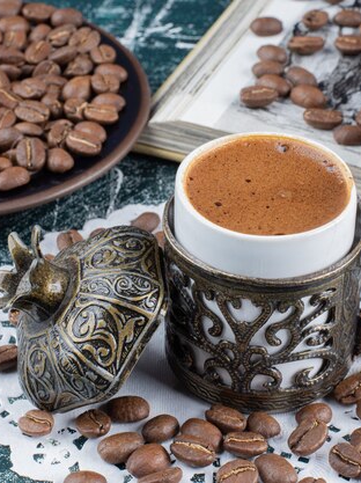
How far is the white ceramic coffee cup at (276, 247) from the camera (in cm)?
49.9
